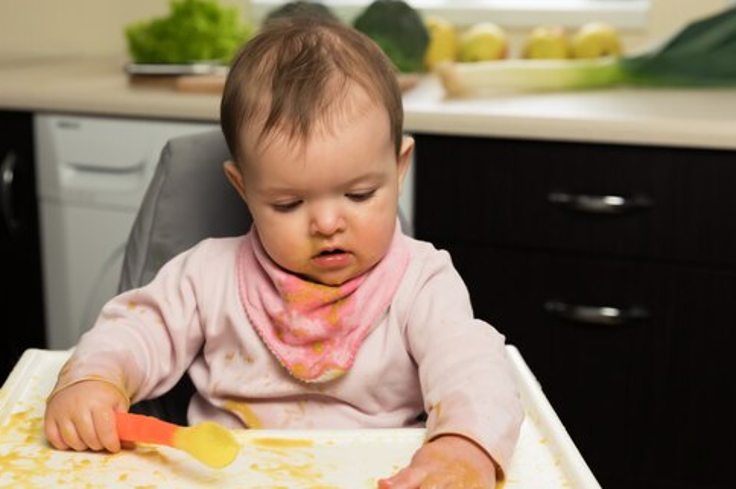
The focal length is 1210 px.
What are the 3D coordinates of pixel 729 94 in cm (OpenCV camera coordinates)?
(62, -26, 211)

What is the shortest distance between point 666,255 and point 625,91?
0.42 metres

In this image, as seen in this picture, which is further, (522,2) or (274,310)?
(522,2)

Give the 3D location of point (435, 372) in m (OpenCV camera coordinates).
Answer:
(0.06, 0.11, 1.08)

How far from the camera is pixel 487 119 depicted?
1.92 metres

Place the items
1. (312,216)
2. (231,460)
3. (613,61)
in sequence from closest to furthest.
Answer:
(231,460), (312,216), (613,61)

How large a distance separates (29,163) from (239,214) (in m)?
0.96

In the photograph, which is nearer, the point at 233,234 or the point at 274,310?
the point at 274,310

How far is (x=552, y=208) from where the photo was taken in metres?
1.94

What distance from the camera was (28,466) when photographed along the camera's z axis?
37.3 inches

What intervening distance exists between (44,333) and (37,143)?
37 cm

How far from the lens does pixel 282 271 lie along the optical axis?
1.19m

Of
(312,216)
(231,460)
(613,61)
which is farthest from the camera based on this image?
(613,61)

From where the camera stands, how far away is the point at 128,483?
2.98 ft

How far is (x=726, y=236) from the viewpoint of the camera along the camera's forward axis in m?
1.85

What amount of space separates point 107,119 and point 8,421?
118 centimetres

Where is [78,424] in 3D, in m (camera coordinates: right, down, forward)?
(-0.24, 0.15, 0.98)

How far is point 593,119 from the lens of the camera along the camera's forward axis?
1.86 meters

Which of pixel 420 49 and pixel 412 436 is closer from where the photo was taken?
pixel 412 436

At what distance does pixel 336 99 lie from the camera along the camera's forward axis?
3.51 ft

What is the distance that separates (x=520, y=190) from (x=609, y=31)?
0.63 m

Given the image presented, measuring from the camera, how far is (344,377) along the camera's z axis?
119cm

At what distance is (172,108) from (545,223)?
67 centimetres
